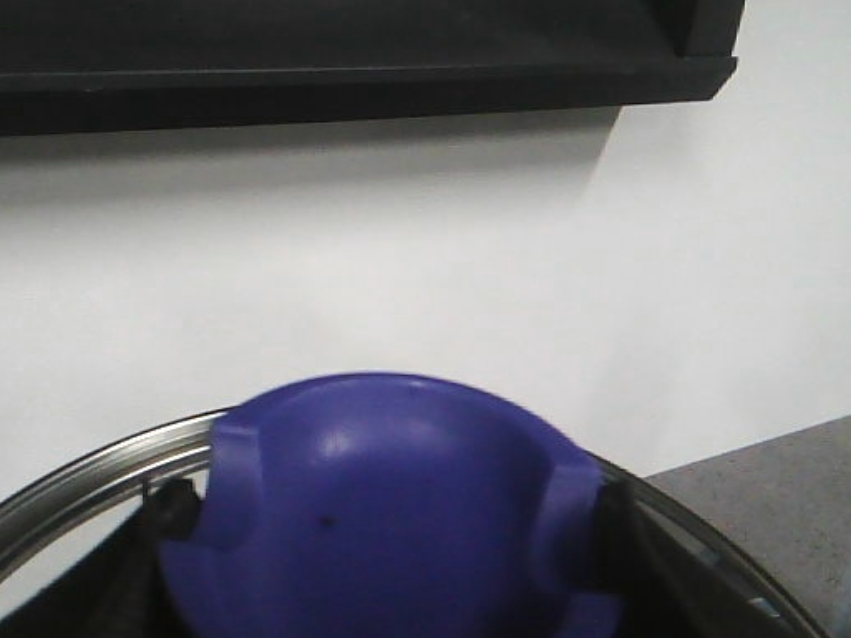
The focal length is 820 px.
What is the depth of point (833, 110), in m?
0.569
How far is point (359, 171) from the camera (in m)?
0.427
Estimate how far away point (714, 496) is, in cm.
62.3
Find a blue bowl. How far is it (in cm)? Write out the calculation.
Pixel: (382, 564)
Edges: (161, 554), (588, 554)
Size in pixels = 588 - 161 = 427 px
Physical size ≈ 5.3 cm
Depth = focal length * physical size / size in pixels = 820 * 5.3 / 427 = 10.2 cm
